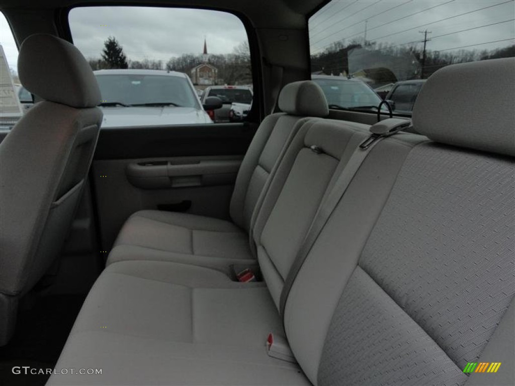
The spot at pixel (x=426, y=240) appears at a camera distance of 1.3 metres.
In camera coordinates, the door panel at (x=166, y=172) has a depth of 2.5 metres.
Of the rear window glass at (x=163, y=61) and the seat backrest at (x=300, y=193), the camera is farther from the rear window glass.
